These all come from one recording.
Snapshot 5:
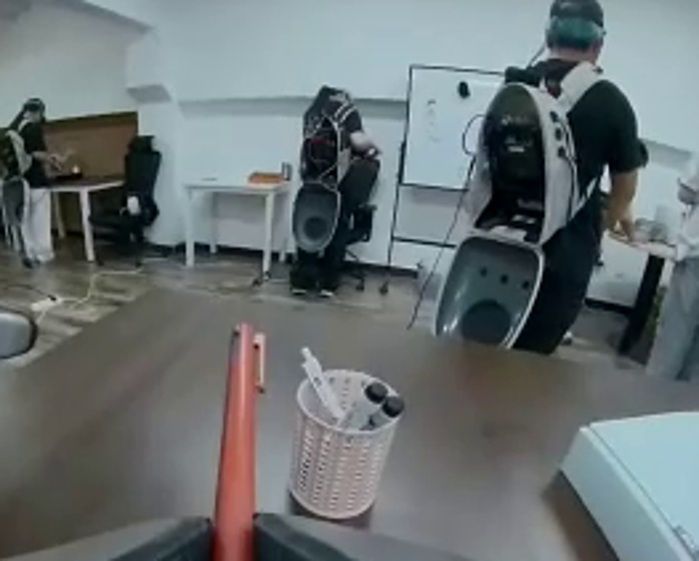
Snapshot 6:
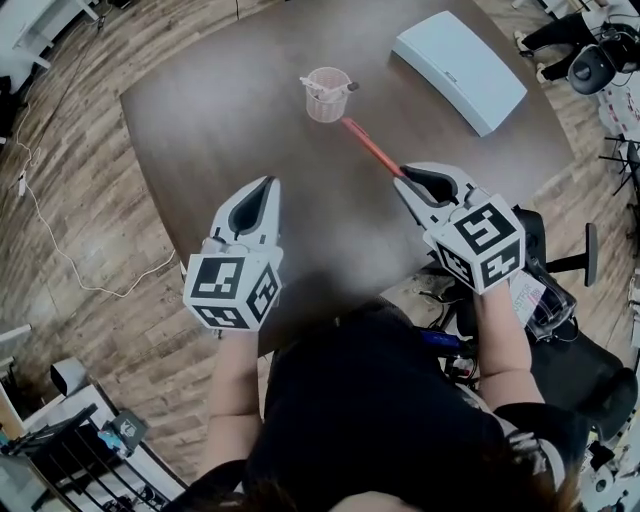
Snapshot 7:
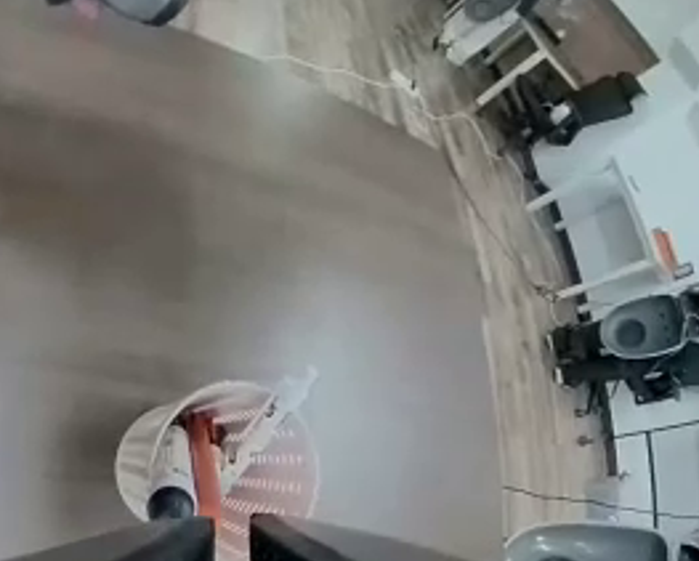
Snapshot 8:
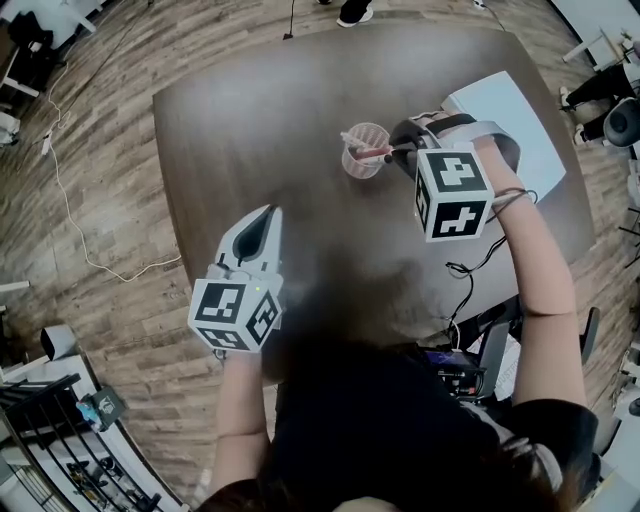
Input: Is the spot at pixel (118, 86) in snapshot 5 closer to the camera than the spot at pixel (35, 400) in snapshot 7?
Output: no
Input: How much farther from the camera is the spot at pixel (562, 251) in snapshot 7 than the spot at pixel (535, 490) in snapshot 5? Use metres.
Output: 2.95 m
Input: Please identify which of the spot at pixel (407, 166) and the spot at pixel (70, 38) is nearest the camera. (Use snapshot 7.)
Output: the spot at pixel (70, 38)
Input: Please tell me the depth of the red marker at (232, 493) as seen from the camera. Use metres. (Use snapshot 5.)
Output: 0.11 m
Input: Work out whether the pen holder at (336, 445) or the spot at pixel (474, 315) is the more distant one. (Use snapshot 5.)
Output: the spot at pixel (474, 315)
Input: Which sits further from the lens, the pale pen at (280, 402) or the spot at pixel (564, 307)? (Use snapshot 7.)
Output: the spot at pixel (564, 307)
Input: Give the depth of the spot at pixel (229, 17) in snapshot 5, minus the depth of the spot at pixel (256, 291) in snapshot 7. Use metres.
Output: 2.77 m
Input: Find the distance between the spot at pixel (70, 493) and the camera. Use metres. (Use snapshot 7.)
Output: 0.18 m
